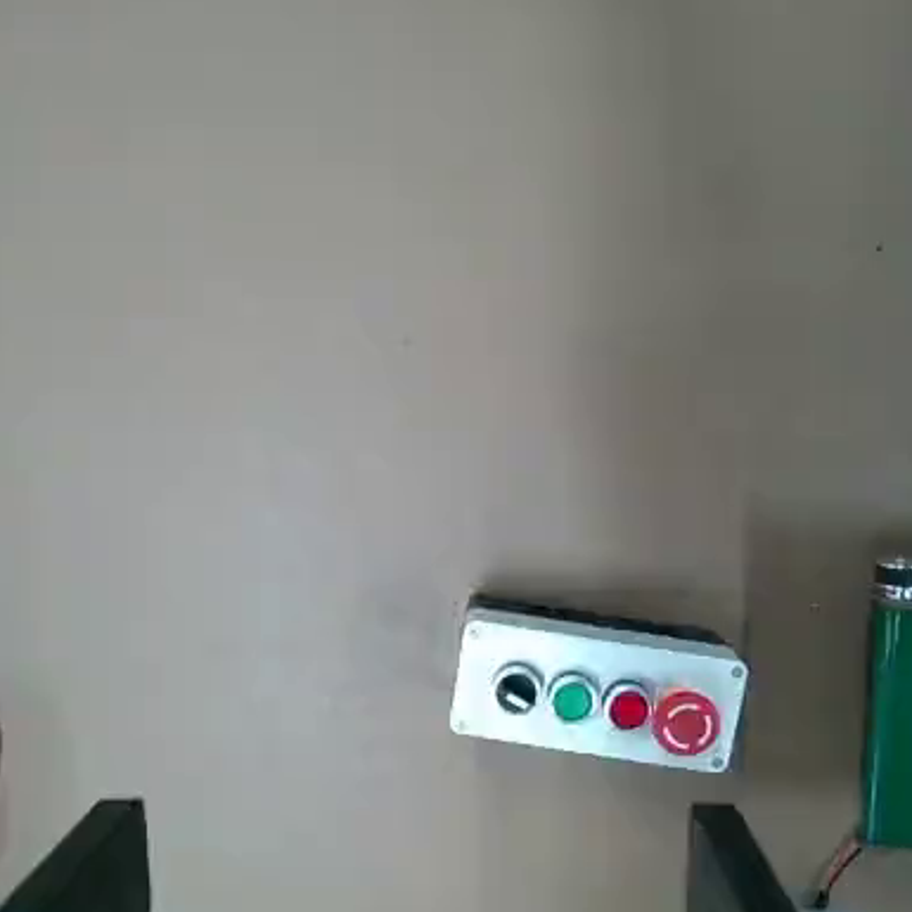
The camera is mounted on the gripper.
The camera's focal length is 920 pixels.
**Question:** Quick check: width of the round red button at pixel <688, 721> (centimeters)? A rough figure will do.
**Answer:** It's about 4 cm across.

**Question:** How far away does the control box sit from the point where this was shot (centimeters)? A rough figure will do.
**Answer:** Depth: 54 cm.

**Question:** Quick one: depth of the round red button at pixel <688, 721> (centimeters)? A rough figure will do.
**Answer:** About 53 cm from the camera.

